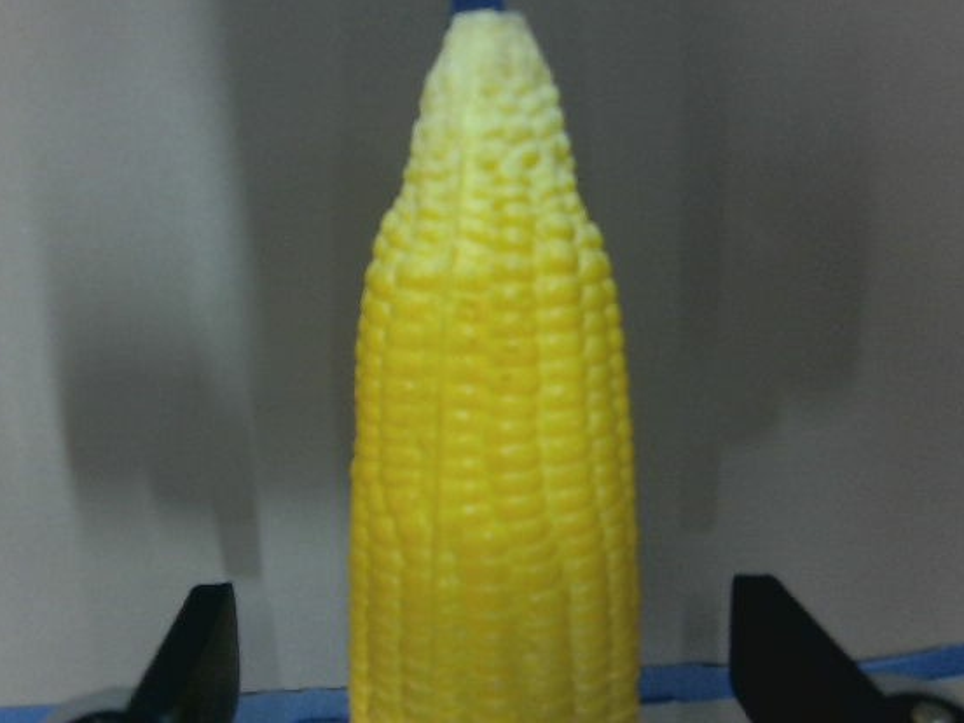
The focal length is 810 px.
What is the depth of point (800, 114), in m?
0.151
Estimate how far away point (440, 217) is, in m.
0.118
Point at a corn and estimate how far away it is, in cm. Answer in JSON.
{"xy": [498, 587], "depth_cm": 11.8}
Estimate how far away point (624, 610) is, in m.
0.126
